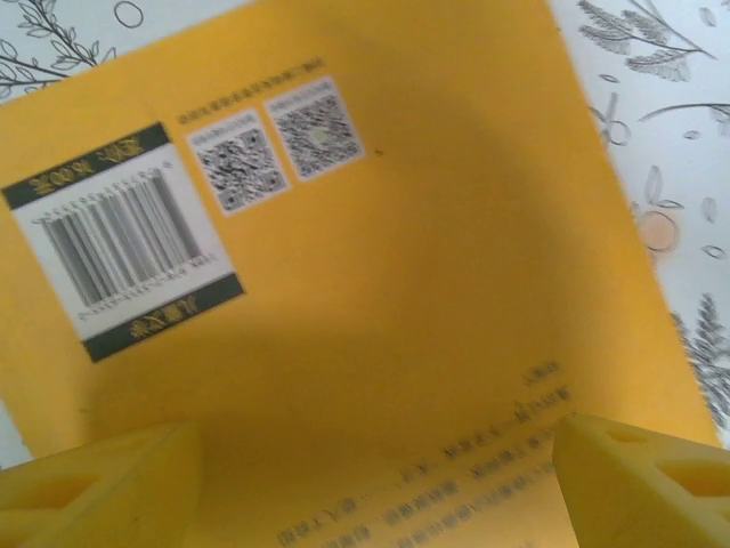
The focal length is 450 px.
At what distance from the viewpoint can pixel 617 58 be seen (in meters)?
0.121

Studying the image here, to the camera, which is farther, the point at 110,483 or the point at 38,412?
the point at 38,412

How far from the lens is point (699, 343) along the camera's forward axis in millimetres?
127

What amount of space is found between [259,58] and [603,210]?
0.277ft

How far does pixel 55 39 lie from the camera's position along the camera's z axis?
0.099 metres

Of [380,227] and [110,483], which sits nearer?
[110,483]

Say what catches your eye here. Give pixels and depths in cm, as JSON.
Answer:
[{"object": "barcode", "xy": [127, 244], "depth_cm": 8.9}]

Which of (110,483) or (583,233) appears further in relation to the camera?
(583,233)

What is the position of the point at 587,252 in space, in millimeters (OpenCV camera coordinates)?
(51, -5, 104)

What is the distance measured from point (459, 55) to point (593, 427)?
81mm

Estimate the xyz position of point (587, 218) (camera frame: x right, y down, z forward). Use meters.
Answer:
(0.051, -0.013, 0.103)

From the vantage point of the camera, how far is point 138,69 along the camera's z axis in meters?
0.088

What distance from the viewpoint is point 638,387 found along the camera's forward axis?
0.107 meters

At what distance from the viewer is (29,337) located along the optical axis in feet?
0.287

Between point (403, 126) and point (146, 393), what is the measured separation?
0.255 ft

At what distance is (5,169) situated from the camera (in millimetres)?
85

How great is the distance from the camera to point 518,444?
10.2 cm

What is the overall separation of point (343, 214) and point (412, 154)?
20 millimetres
